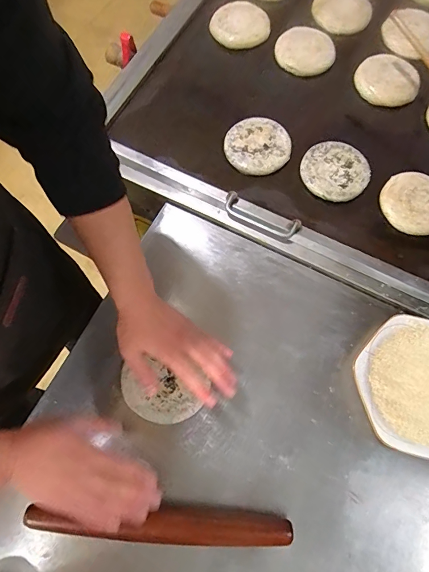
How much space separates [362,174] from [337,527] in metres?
0.60

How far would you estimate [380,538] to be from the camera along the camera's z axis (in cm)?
55.3

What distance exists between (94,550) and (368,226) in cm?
67.1

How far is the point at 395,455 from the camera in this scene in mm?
596

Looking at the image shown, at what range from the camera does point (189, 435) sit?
594 millimetres

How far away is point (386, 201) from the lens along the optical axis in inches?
28.92

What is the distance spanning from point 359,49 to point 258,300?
2.590 feet

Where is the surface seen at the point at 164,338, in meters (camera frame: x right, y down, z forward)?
(-0.067, 0.070, 0.528)

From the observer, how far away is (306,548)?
54.6cm

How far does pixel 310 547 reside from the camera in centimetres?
54.6

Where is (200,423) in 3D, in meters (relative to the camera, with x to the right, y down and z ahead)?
(-0.021, 0.209, 0.600)

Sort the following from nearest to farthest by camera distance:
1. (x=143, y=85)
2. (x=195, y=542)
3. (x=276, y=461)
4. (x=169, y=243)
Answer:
(x=195, y=542)
(x=276, y=461)
(x=169, y=243)
(x=143, y=85)

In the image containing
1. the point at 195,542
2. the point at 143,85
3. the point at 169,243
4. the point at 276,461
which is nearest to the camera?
the point at 195,542

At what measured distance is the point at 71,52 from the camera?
36.1 cm

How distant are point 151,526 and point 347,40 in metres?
1.18

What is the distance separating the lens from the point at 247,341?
2.088 ft

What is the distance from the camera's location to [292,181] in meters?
0.76

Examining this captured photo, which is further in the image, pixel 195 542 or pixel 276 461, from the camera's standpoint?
pixel 276 461

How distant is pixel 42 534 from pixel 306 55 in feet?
3.27

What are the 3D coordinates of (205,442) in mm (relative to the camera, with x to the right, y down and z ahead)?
(-13, 234, 592)

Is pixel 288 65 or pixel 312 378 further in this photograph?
pixel 288 65

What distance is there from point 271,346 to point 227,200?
0.27 metres

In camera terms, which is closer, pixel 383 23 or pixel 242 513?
pixel 242 513
